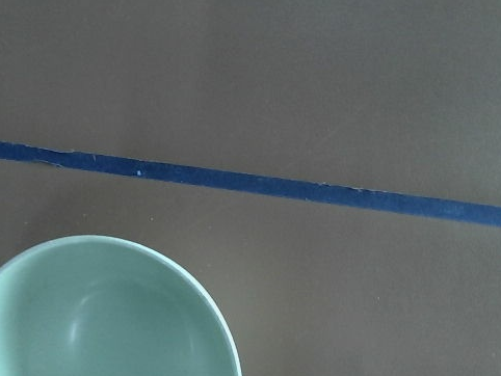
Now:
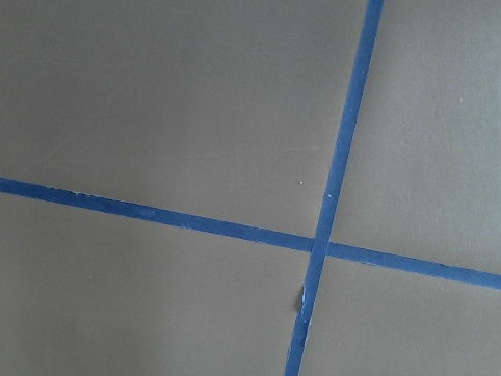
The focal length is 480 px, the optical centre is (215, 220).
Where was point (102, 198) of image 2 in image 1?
[392, 194]
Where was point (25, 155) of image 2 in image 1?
[290, 146]
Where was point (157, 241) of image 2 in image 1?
[469, 247]
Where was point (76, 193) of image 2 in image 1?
[357, 189]
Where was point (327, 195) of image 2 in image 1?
out of view
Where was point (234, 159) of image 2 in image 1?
out of view
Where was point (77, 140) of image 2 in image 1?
[357, 122]
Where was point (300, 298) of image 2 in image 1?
out of view
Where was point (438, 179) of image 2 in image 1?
out of view
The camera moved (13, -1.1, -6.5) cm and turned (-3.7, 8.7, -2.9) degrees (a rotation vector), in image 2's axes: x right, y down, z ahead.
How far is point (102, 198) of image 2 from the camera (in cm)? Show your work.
Match in image 1: (392, 194)
Lens distortion: small
With the camera's turn undone = (392, 194) rotated by (3.7, -8.7, 2.9) degrees = (315, 171)
Parallax in x = 315 - 102 = 213 px
Pixels from centre = 315 - 215 = 100 px
Depth = (focal length * move right - pixels from centre * move ahead) / parallax = (480 * 13 - 100 * (-6.5)) / 213 = (6240 - (-650)) / 213 = 6890 / 213 = 32.3 cm
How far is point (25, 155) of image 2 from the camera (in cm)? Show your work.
Match in image 1: (290, 146)
Lens distortion: small
With the camera's turn undone = (290, 146) rotated by (3.7, -8.7, 2.9) degrees = (221, 117)
Parallax in x = 221 - 25 = 196 px
Pixels from centre = 221 - 215 = 6 px
Depth = (focal length * move right - pixels from centre * move ahead) / parallax = (480 * 13 - 6 * (-6.5)) / 196 = (6240 - (-39)) / 196 = 6279 / 196 = 32.0 cm
